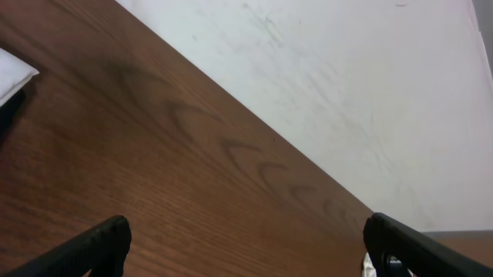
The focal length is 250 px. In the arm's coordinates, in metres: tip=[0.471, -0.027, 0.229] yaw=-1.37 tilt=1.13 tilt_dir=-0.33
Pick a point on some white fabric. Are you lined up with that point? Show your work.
White fabric: pixel (18, 72)
Where the gripper would land if it went straight down: (68, 242)
Gap right in the image: about -0.084 m
Gap up in the image: about 0.124 m
Image right, in the arm's axes = (cos(yaw), sin(yaw)) = (cos(-1.37), sin(-1.37)) = (0.199, -0.980)
Image up, in the arm's axes = (-sin(yaw), cos(yaw)) = (0.980, 0.199)
Move = gap right * image right + gap up * image up = -0.084 * (0.199, -0.980) + 0.124 * (0.980, 0.199) = (0.105, 0.107) m
Target = tip + move = (0.471, -0.027) + (0.105, 0.107) = (0.576, 0.080) m
Distance to move = sqrt(0.105^2 + 0.107^2) = 0.150 m
Lined up (within 0.02 m)? 0.150 >= 0.02, so no
